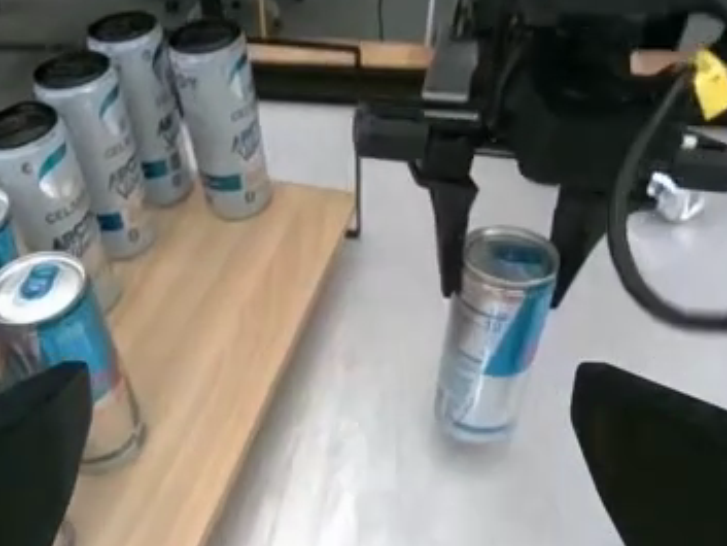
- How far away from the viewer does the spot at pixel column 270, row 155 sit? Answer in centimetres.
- 70.9 cm or so.
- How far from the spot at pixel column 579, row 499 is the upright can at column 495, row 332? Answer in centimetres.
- The distance is about 13.2 cm.
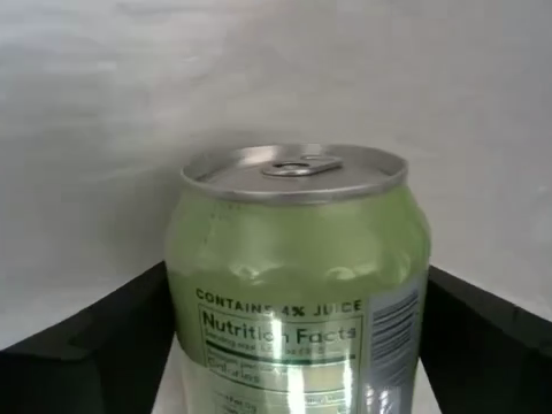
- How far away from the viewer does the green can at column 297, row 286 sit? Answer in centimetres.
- 6.8 cm or so.
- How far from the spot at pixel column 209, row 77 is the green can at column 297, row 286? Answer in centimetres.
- The distance is about 7.4 cm.
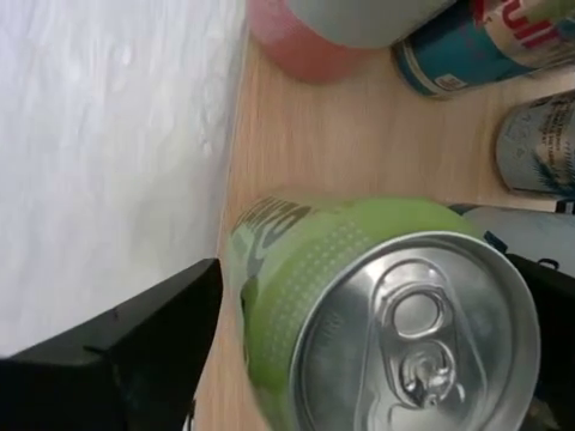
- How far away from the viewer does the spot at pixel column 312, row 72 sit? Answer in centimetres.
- 17.3 cm or so.
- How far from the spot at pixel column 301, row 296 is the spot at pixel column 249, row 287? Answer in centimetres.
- The distance is about 1.6 cm.
